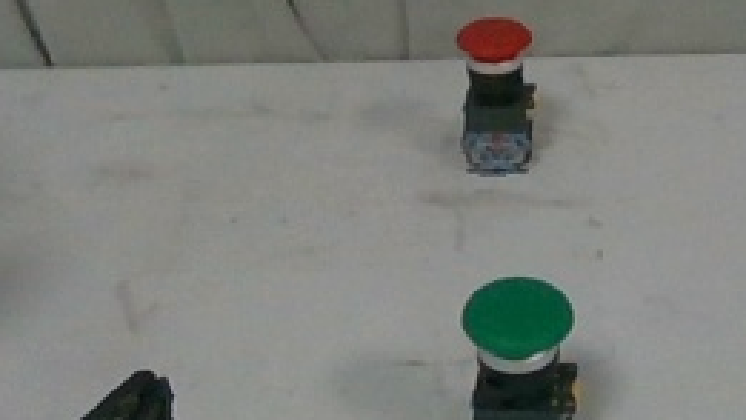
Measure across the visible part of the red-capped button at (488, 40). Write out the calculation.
Physical size ≈ 3.6 cm
Opposite edges: (458, 40), (530, 40)
Size in pixels = 530 − 458 = 72 px
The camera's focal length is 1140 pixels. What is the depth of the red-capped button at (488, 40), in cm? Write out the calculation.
Distance from the camera = focal length × physical size ÷ size in pixels = 1140 × 3.6 ÷ 72 = 57.0 cm
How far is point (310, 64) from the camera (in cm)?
72.3
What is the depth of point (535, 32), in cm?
70.5
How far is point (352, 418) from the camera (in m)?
0.459
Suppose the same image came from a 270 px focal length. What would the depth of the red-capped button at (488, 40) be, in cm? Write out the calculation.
Distance from the camera = focal length × physical size ÷ size in pixels = 270 × 3.6 ÷ 72 = 13.5 cm
